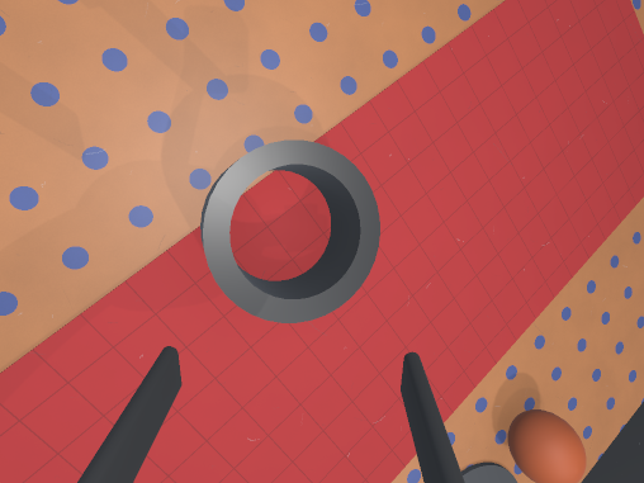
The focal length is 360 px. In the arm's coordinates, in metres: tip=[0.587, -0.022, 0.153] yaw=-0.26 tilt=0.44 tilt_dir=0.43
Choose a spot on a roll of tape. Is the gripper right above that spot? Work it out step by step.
Roll of tape: pixel (339, 254)
Where the gripper would land: (258, 312)
Offset right in the image ≈ 0.056 m
Offset up in the image ≈ 0.027 m
Image right, in the arm's axes = (cos(yaw), sin(yaw)) = (cos(-0.26), sin(-0.26)) = (0.966, -0.257)
Image up, in the arm's axes = (-sin(yaw), cos(yaw)) = (0.257, 0.966)
Move = offset right × image right + offset up × image up = 0.056 × (0.966, -0.257) + 0.027 × (0.257, 0.966) = (0.061, 0.012) m
New position = tip + move = (0.587, -0.022) + (0.061, 0.012) = (0.648, -0.010) m
Length of the move = √(0.061² + 0.012²) = 0.062 m
Lined up (within 0.02 m)? 0.062 ≥ 0.02, so no
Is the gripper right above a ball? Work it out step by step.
Ball: pixel (547, 449)
Where the gripper would land: (258, 312)
Offset right in the image ≈ 0.230 m
Offset up in the image ≈ -0.131 m
Image right, in the arm's axes = (cos(yaw), sin(yaw)) = (cos(-0.26), sin(-0.26)) = (0.966, -0.257)
Image up, in the arm's axes = (-sin(yaw), cos(yaw)) = (0.257, 0.966)
Move = offset right × image right + offset up × image up = 0.230 × (0.966, -0.257) + (-0.131) × (0.257, 0.966) = (0.189, -0.186) m
New position = tip + move = (0.587, -0.022) + (0.189, -0.186) = (0.776, -0.208) m
Length of the move = √(0.189² + (-0.186)²) = 0.265 m
Lined up (within 0.02 m)? 0.265 ≥ 0.02, so no
